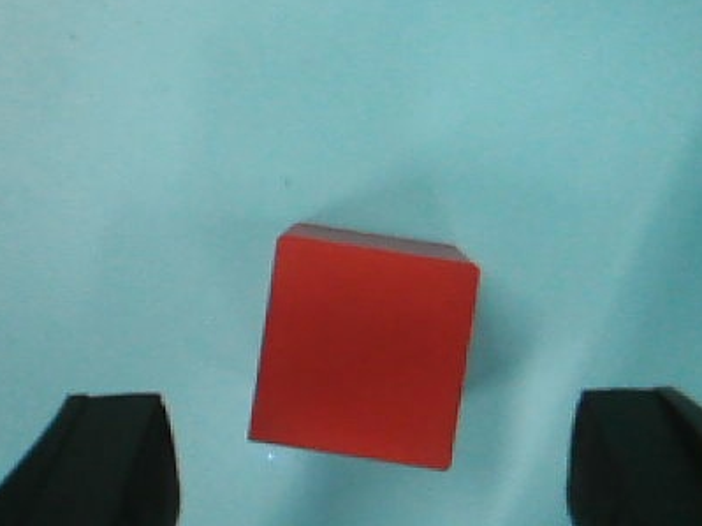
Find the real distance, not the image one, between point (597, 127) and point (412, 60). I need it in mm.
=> 43
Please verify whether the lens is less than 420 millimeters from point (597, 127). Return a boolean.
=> True
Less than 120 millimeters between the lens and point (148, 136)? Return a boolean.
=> False
